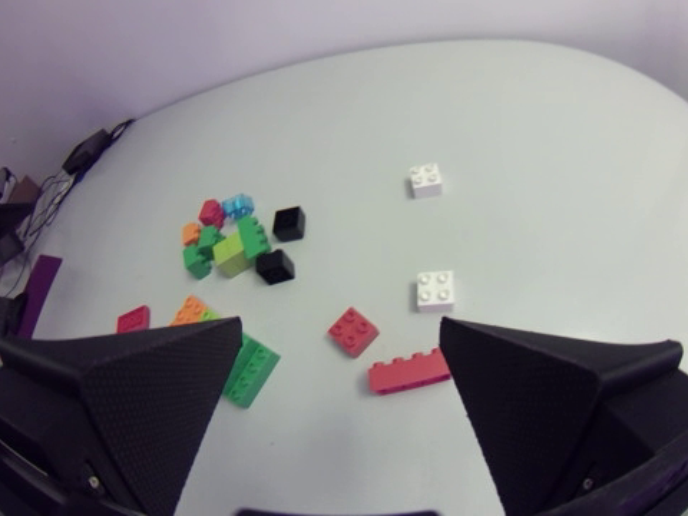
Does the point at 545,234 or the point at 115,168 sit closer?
the point at 545,234

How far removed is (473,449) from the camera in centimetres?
21.2

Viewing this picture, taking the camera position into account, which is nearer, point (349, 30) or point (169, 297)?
point (169, 297)

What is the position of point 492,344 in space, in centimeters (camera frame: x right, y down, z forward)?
(3.8, 2.3, 7.6)

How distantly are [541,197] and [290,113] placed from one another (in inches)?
16.79

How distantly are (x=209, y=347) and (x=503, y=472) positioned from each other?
0.088 m

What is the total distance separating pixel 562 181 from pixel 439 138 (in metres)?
0.169

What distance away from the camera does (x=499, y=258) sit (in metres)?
0.289

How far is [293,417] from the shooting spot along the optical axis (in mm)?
269

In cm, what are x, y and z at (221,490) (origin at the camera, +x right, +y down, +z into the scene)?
(-11.8, 22.8, 24.2)

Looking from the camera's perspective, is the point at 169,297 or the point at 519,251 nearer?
the point at 519,251

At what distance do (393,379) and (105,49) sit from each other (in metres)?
1.077

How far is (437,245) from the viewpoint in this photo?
31.6 centimetres

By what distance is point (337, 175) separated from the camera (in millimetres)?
410

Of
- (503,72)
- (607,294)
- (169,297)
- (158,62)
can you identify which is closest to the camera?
(607,294)

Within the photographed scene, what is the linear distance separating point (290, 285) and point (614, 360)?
1.046ft

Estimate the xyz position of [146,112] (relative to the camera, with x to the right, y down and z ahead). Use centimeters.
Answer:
(-64.7, -46.6, 84.8)

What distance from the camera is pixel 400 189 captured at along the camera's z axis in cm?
36.7

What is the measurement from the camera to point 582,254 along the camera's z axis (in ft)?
0.853

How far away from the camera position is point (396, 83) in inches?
19.29

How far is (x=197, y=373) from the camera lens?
78 mm

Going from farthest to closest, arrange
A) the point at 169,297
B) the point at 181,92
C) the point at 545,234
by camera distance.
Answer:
the point at 181,92, the point at 169,297, the point at 545,234

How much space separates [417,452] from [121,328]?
40.2cm
